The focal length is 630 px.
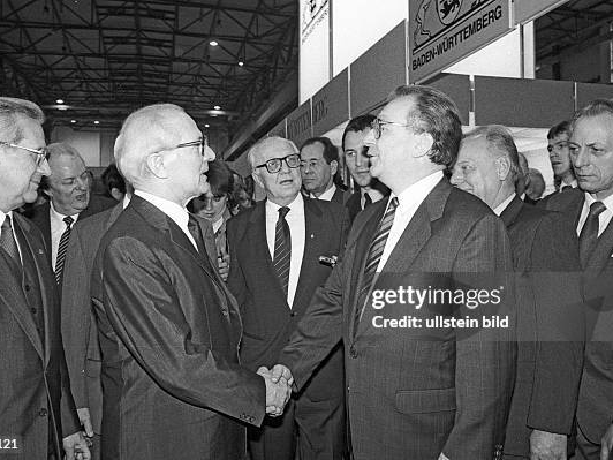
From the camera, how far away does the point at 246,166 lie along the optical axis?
12457 mm

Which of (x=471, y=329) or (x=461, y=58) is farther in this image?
(x=461, y=58)

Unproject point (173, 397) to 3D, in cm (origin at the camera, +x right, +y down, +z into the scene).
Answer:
(-41, 51, 193)

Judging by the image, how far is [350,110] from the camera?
18.6 feet

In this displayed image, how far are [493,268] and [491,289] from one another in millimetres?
66

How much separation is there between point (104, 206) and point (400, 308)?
8.83 ft

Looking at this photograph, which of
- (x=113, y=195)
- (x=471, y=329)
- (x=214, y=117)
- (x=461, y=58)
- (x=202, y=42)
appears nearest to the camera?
(x=471, y=329)

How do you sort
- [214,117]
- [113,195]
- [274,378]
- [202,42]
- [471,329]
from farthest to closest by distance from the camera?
[214,117], [202,42], [113,195], [274,378], [471,329]

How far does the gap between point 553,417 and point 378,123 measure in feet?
4.05

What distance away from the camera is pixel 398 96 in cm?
220

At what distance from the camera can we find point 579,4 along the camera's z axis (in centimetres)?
1536

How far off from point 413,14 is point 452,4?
28.2 inches

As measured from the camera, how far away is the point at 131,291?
1.88 metres

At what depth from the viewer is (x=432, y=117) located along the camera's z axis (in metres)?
2.11

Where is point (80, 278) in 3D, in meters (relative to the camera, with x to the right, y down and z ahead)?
(-1.02, 0.22, 2.83)

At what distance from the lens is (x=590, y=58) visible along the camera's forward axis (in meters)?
17.7

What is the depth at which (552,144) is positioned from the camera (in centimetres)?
447

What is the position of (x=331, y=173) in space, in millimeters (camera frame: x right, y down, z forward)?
(191, -436, 4883)

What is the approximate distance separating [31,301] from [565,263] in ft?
6.26

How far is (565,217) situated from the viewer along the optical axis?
8.06 ft

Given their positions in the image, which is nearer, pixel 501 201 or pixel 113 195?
pixel 501 201

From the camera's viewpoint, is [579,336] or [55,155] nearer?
[579,336]

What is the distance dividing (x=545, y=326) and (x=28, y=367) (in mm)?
1824
